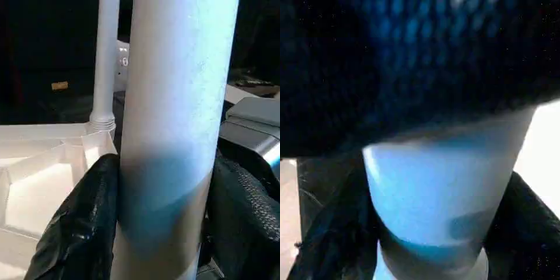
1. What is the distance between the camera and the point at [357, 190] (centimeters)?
about 7.4 centimetres
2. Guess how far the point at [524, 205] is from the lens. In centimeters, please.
about 7.3 centimetres
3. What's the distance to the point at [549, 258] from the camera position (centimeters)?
about 5.9 centimetres
